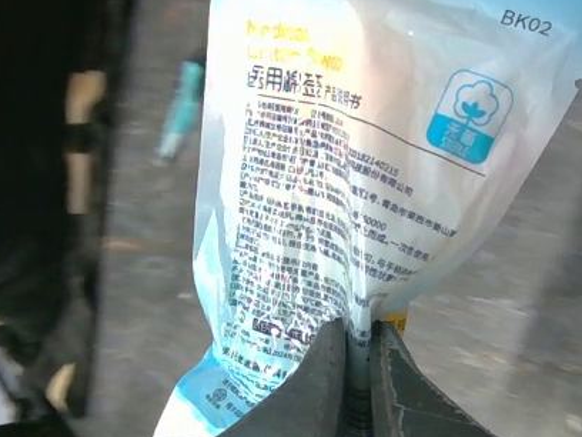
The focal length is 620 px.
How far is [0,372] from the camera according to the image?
62.6cm

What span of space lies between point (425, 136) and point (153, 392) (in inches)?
14.00

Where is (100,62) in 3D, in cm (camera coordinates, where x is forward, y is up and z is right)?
(51.9, 12.3, -14.8)

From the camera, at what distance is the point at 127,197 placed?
489mm

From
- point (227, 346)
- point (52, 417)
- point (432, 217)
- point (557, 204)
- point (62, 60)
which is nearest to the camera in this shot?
point (432, 217)

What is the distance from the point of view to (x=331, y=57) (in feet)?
0.444

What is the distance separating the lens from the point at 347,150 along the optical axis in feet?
0.439

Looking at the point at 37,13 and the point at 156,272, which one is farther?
the point at 37,13

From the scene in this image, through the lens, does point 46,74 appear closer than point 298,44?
No

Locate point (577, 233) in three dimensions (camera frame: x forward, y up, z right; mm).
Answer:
(206, -5, 101)

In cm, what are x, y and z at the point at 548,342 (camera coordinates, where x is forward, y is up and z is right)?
(21.0, -4.4, 9.3)

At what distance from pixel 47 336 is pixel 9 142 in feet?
0.580

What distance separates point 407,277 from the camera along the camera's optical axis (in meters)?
0.129

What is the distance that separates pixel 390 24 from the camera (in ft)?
0.422

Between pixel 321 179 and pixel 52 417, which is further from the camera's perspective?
pixel 52 417

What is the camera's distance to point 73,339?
52.8cm

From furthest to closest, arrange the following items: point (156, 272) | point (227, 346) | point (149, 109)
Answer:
1. point (149, 109)
2. point (156, 272)
3. point (227, 346)

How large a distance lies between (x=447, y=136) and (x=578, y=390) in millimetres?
125

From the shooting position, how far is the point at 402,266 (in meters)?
0.129

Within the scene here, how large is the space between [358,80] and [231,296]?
65 mm

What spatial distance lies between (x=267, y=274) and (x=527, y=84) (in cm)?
7.4

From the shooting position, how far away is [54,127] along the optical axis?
1.666 ft
